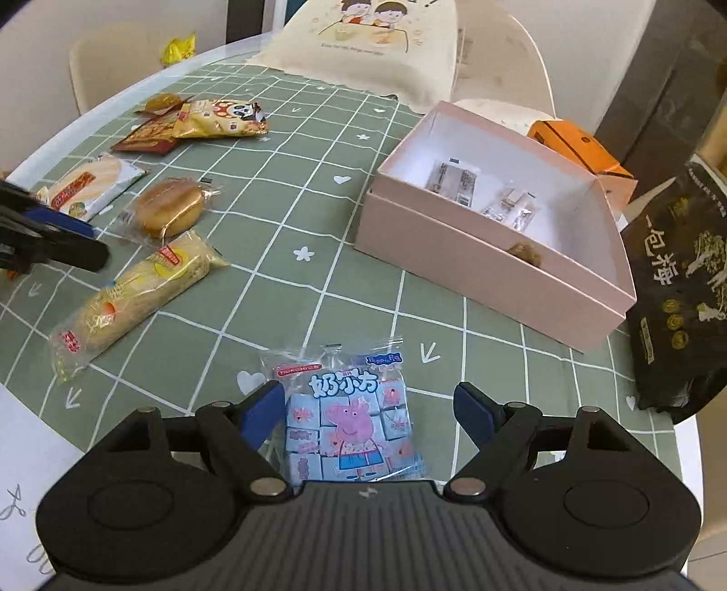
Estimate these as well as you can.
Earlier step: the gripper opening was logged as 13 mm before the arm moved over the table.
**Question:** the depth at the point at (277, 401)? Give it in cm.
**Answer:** 11.5cm

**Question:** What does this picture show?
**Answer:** It shows a table with packaged snacks and an open box on a green checked cloth, seen from just behind a black gripper.

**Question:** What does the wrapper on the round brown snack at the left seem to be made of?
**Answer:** It seems to be made of clear plastic.

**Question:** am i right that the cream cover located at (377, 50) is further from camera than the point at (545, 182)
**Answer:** Yes

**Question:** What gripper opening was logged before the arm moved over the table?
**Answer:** The logged gripper opening was 13 mm.

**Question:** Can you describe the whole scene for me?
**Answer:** Several wrapped snacks are spread over a table with a green checked cloth, next to an open pinkish-white box holding a few small packets. Black gripper parts show at the bottom of the view, and another dark object pokes in from the left. Light-coloured chair backs, one with a printed cover, are behind the table.

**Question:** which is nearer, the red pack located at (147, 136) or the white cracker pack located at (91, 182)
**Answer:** The white cracker pack

